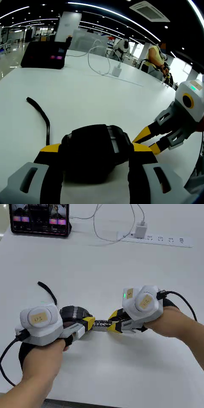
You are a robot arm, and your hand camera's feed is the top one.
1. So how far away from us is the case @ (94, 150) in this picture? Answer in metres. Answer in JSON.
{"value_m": 0.075}
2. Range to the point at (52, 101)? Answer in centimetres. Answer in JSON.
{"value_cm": 21.4}
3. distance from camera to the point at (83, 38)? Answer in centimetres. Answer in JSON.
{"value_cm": 89.6}
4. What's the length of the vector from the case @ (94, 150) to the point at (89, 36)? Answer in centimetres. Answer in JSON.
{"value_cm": 122.0}
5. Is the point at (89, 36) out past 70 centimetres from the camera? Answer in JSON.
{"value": true}
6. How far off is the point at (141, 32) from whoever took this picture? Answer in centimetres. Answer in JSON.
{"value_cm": 385.7}
